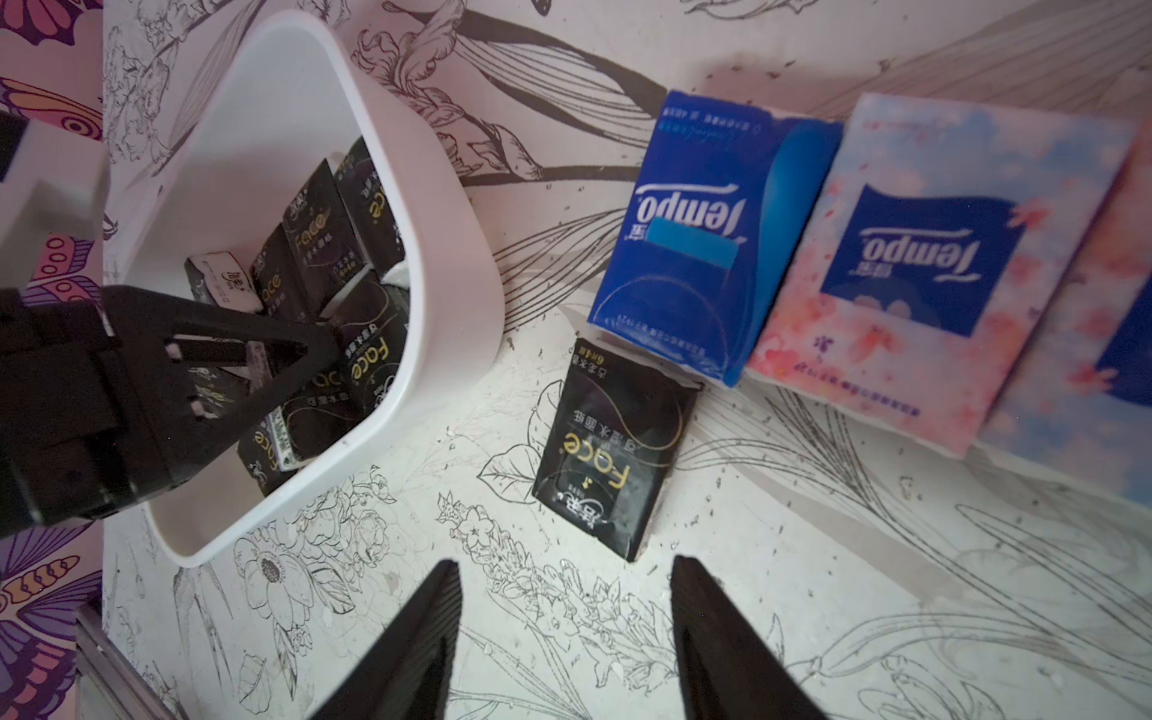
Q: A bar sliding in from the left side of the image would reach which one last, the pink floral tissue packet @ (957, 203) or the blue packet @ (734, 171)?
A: the pink floral tissue packet
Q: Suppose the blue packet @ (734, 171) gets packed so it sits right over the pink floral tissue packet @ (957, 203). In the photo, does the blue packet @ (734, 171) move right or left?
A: right
